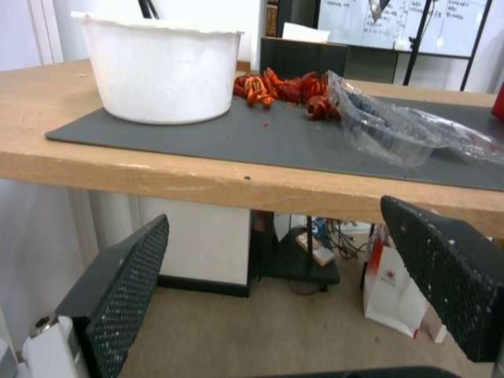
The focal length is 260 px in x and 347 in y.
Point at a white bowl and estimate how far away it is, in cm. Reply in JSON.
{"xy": [159, 67], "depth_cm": 29.3}
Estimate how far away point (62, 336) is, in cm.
6.1
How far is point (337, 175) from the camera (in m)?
0.253
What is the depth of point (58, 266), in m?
0.912
